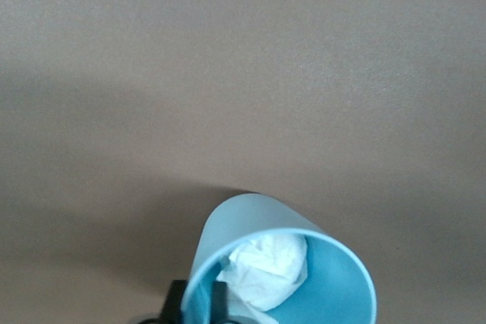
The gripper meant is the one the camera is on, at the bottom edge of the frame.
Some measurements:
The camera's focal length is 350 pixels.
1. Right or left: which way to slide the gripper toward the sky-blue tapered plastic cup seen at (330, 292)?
Right.
